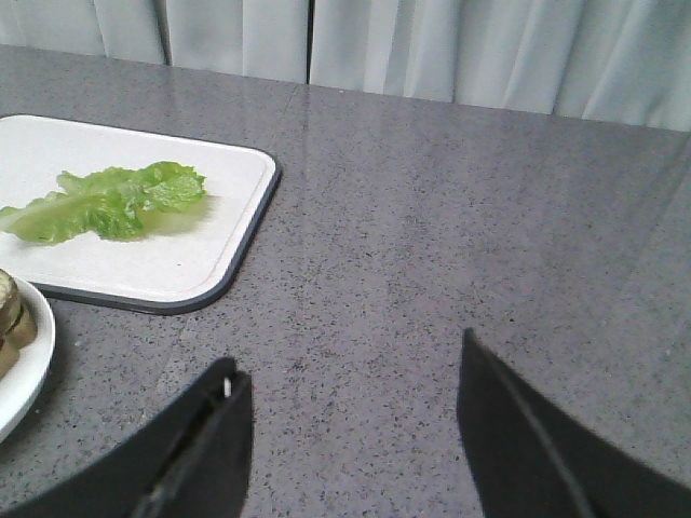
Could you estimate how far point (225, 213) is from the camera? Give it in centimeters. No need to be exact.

Roughly 47 centimeters from the viewpoint.

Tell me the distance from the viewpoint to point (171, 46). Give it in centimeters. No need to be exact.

Approximately 73 centimeters.

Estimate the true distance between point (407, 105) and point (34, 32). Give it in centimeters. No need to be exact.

52 centimeters

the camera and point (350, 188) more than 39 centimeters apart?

Yep.

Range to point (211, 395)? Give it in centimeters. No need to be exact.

Roughly 9 centimeters.

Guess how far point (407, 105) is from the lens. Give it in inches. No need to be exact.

It's roughly 28 inches from the lens.

